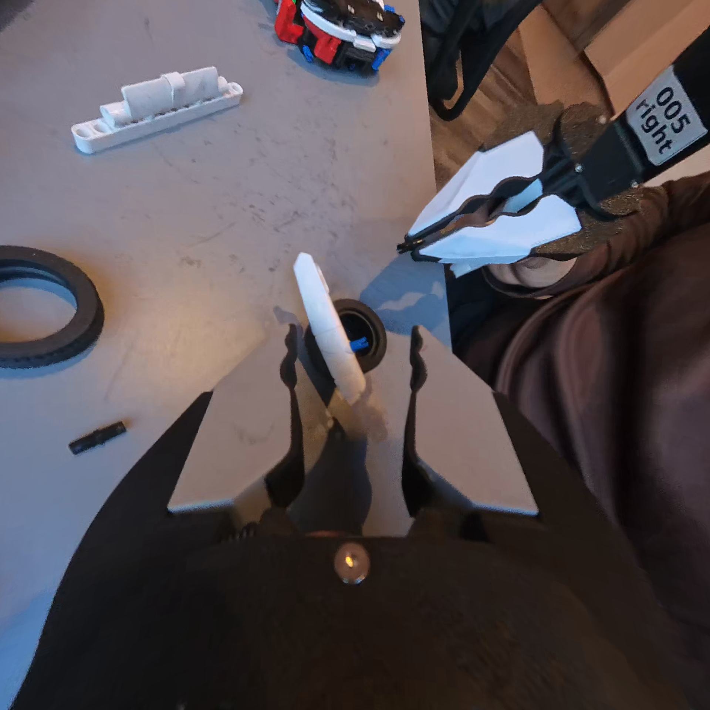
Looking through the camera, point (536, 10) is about 3707 mm away.
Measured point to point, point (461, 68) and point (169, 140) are 1360 mm apart.
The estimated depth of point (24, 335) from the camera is 110 mm.
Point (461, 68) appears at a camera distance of 1059 mm.
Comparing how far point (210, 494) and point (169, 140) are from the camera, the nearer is point (210, 494).
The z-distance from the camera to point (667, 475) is 194 mm.
